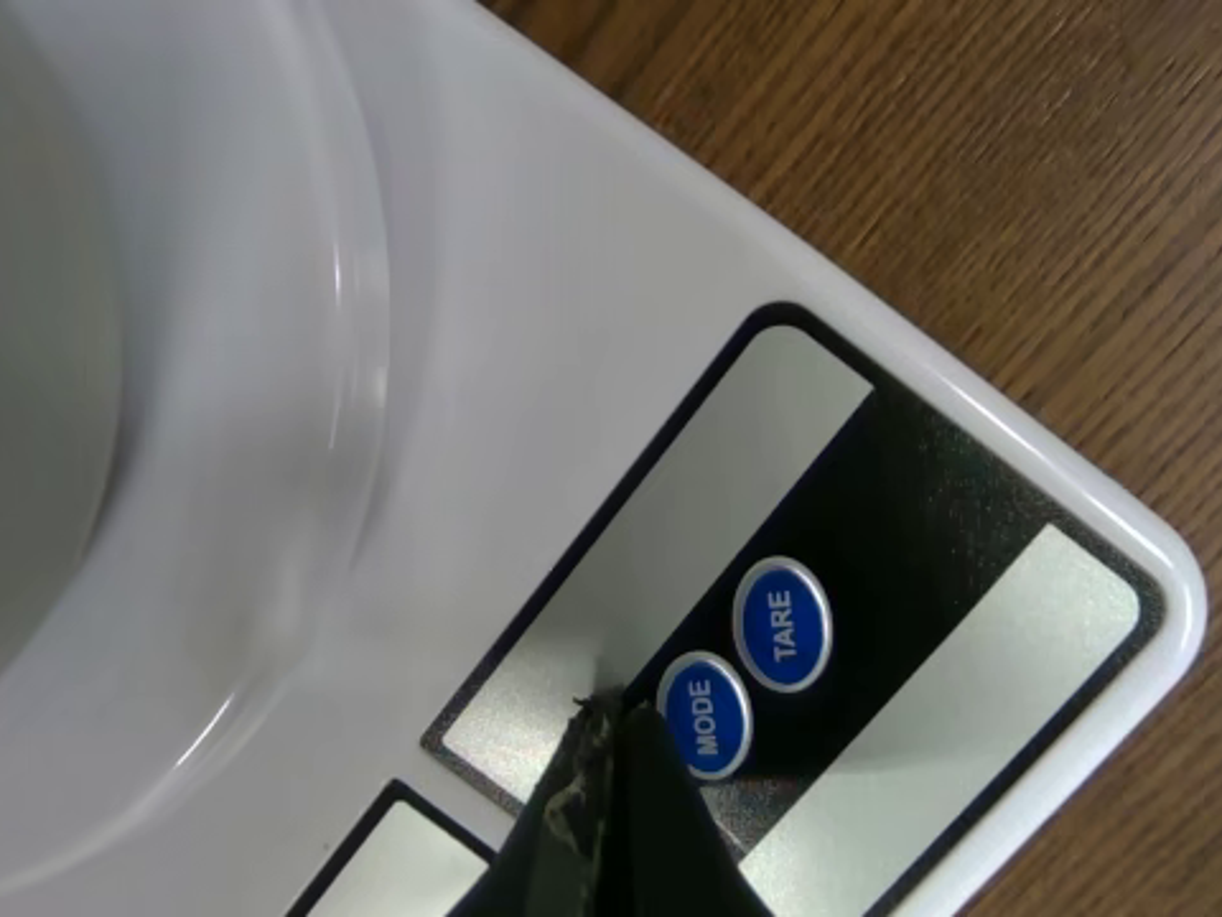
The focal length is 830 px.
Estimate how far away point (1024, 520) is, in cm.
8.8
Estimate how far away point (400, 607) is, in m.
0.10
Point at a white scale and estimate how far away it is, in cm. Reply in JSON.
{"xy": [938, 436], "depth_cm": 8.8}
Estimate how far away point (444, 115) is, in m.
0.09
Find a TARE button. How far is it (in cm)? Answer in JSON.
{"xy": [780, 625], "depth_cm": 9.3}
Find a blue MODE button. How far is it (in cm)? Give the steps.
Location: (706, 719)
Opposite edges: (682, 656), (735, 771)
Size in the image = √((735 − 682)² + (771 − 656)²) = 127 px
Actual size ≈ 1.5 cm
Depth = focal length × actual size ÷ size in the image = 830 × 1.5 ÷ 127 = 9.8 cm
